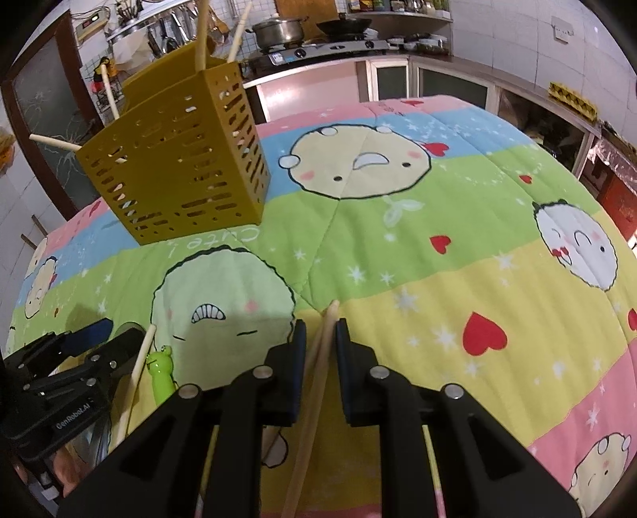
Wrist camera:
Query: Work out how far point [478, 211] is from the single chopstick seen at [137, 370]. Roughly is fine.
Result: Approximately 11 in.
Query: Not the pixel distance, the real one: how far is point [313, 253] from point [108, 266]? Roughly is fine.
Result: Approximately 9 in.
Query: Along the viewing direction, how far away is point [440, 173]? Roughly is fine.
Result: Approximately 7 in.
